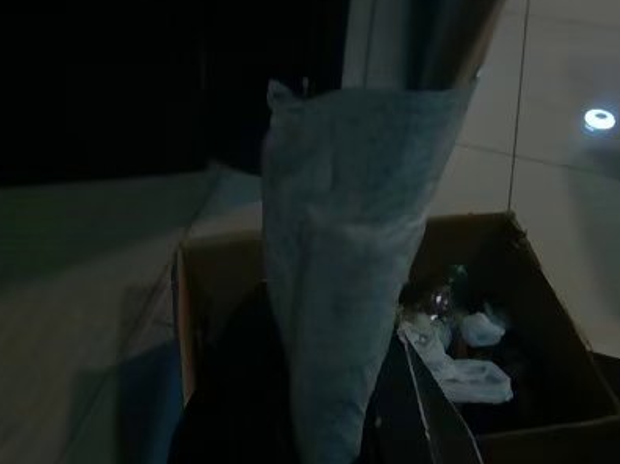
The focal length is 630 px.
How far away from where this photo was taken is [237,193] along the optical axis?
1.127m

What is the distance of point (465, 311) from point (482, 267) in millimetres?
75

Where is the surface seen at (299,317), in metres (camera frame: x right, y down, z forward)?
(-0.001, 0.009, 0.063)

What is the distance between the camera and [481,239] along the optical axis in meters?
0.884

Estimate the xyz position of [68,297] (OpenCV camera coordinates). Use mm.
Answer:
(-378, 102, 952)

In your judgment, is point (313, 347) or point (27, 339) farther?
point (27, 339)

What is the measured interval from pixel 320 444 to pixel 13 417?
2.925 feet

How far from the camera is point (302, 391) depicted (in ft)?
0.215

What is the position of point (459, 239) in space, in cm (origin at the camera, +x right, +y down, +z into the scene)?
(20.2, 1.0, 87.6)

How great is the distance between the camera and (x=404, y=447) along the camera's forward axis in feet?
0.218

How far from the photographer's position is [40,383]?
858mm

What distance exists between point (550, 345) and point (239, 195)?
57.4 centimetres

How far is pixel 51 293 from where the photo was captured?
0.952 m

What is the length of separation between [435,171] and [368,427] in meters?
0.028

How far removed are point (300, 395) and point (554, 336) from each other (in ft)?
2.598

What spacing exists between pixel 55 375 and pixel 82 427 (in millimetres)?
90

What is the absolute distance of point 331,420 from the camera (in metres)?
0.066

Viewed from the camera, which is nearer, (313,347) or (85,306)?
(313,347)

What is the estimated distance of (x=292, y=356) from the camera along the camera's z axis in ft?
0.214

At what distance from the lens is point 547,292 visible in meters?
0.800
